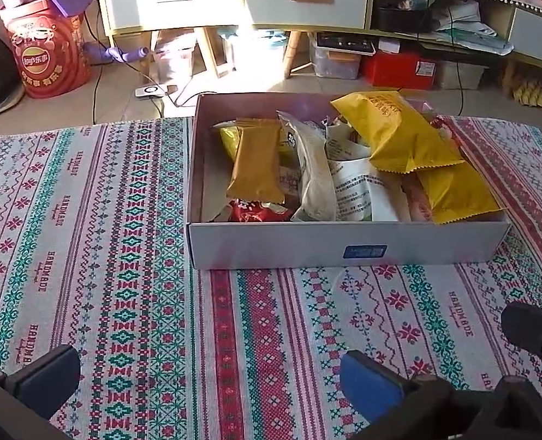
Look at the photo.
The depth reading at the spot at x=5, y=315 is 10 inches.
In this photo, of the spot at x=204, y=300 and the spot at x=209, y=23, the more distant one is the spot at x=209, y=23.
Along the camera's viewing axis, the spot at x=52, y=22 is 40 inches out.
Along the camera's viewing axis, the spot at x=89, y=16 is 47 inches out.
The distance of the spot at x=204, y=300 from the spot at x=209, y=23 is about 41 inches.
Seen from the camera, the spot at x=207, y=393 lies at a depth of 9 inches.
